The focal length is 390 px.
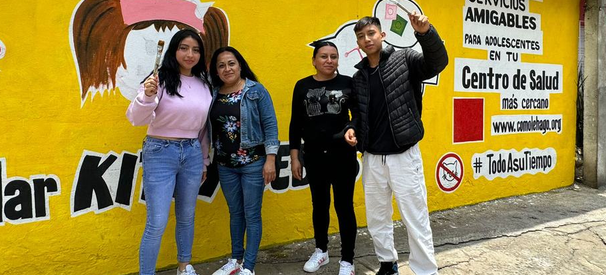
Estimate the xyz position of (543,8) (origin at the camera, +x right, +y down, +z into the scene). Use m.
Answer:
(3.20, -1.72, 5.23)

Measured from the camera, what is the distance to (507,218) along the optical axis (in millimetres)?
4313

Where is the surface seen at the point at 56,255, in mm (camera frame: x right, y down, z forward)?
(-1714, 818, 2646)

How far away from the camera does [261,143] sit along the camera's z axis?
104 inches

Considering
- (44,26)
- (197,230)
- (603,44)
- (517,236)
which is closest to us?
(44,26)

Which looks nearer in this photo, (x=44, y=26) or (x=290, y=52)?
(x=44, y=26)

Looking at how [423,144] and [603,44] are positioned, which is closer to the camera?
[423,144]

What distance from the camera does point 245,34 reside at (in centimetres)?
324

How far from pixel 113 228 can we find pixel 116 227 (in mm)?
23

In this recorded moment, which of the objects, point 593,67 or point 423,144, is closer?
point 423,144

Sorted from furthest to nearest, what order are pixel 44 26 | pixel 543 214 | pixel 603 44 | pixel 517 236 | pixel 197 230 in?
1. pixel 603 44
2. pixel 543 214
3. pixel 517 236
4. pixel 197 230
5. pixel 44 26

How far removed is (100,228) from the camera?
2779mm

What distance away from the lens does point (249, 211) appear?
2.69m

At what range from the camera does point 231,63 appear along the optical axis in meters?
2.58

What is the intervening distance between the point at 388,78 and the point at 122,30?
194cm

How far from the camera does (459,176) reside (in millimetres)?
4627

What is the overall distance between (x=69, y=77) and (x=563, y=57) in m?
6.02

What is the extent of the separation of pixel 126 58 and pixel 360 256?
95.3 inches

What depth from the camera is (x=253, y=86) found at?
2645 millimetres

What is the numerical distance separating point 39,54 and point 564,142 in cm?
630

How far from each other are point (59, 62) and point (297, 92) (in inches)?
65.2

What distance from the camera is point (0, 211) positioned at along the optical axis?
2473mm

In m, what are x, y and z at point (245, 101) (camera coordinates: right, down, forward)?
(-0.39, -0.24, 2.59)
